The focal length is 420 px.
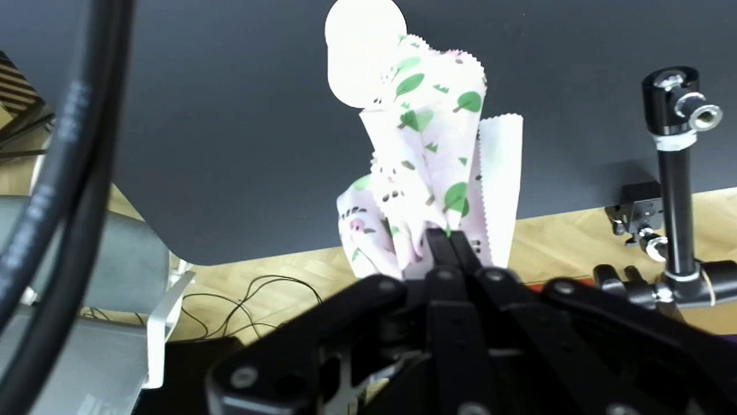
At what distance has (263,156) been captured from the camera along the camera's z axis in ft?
1.943

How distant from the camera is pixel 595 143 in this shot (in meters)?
0.562

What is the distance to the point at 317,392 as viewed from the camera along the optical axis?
8.8 cm

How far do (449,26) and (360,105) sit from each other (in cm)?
15.1

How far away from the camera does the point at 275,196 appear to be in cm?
64.4

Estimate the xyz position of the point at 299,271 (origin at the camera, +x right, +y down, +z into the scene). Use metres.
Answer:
(-0.351, 0.302, 2.068)

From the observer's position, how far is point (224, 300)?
2226mm

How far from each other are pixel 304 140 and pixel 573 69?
1.126 ft

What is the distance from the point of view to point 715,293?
1.467ft

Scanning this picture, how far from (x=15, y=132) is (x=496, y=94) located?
5.445 ft

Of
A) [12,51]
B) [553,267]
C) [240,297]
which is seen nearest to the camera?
[12,51]

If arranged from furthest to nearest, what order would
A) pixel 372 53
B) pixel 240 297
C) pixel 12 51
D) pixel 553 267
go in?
pixel 240 297 → pixel 553 267 → pixel 12 51 → pixel 372 53

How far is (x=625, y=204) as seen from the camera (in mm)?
605

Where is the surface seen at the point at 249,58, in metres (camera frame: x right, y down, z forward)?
(-0.142, -0.177, 0.496)

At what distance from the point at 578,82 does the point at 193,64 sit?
0.460 meters

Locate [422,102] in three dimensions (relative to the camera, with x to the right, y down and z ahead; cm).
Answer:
(2.3, -4.6, 18.4)

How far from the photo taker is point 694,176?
59.5 centimetres

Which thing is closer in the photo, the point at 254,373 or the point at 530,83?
the point at 254,373

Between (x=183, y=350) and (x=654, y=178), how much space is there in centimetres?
225.1

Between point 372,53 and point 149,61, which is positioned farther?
point 149,61

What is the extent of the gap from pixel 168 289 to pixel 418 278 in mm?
1122

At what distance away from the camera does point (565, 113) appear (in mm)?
533
